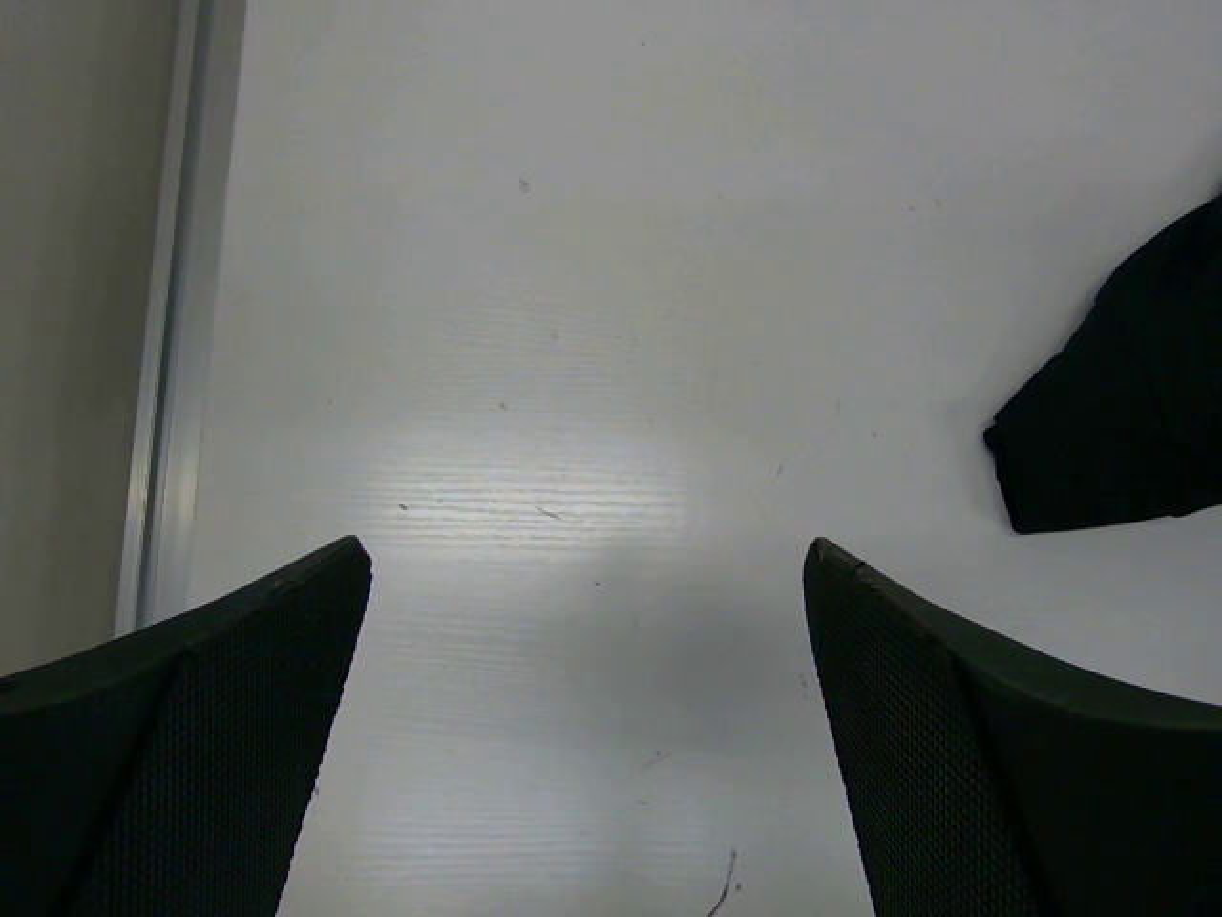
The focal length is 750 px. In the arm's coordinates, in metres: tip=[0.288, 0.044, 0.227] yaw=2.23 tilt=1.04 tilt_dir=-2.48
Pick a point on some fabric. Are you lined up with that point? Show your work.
Fabric: at (1110, 440)
Going straight down, the gripper lands at: (598, 569)
Error right in the picture ≈ 0.250 m
Error up in the picture ≈ 0.065 m
Picture right, in the arm's axes = (cos(yaw), sin(yaw)) = (cos(2.23), sin(2.23)) = (-0.612, 0.790)
Picture up, in the arm's axes = (-sin(yaw), cos(yaw)) = (-0.790, -0.612)
Move = error right · picture right + error up · picture up = 0.250 · (-0.612, 0.790) + 0.065 · (-0.790, -0.612) = (-0.204, 0.158) m
Goal = tip + move = (0.288, 0.044) + (-0.204, 0.158) = (0.084, 0.202) m
Distance to move = √((-0.204)² + 0.158²) = 0.258 m
Lined up (within 0.02 m)? 0.258 ≥ 0.02, so no
